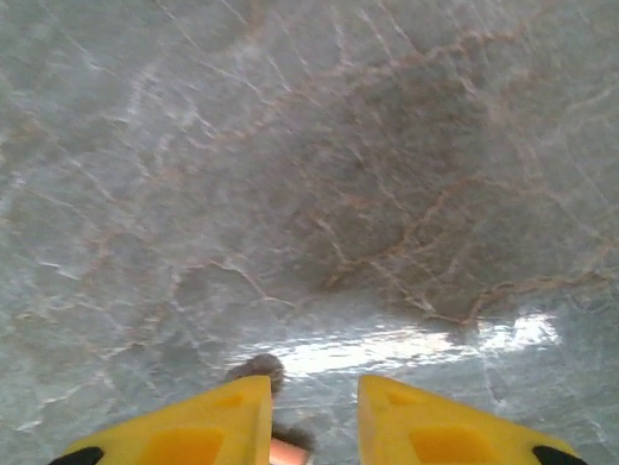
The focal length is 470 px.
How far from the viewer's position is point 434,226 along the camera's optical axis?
10.4cm

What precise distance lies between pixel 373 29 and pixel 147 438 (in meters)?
0.085

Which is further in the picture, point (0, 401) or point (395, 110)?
point (0, 401)

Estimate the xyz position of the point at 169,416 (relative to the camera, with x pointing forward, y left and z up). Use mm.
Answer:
(73, 22, -29)

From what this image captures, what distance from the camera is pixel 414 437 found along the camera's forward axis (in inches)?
2.74

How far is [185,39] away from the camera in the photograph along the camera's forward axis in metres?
0.103

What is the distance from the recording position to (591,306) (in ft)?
0.332

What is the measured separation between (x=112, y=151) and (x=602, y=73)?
110mm

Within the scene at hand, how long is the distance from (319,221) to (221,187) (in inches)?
0.98

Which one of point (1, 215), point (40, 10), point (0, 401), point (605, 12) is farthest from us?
point (0, 401)

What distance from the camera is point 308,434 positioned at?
5.03 inches

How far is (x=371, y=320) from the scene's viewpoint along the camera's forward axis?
114 mm

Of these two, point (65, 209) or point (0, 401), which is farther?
point (0, 401)

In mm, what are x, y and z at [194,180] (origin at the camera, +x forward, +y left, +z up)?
(113, 28, 13)

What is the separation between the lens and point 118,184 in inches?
4.65

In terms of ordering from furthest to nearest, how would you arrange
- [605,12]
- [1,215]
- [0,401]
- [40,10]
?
[0,401], [1,215], [40,10], [605,12]

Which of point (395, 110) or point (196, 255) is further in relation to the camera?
point (196, 255)

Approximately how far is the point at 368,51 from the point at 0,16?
9.0cm

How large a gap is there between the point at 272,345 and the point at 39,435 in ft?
0.297

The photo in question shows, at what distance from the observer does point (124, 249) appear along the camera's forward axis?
12.3 centimetres

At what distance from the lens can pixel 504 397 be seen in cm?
11.2

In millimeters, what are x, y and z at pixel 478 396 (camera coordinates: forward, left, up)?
(113, -41, -40)

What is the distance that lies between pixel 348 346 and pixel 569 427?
0.056 m
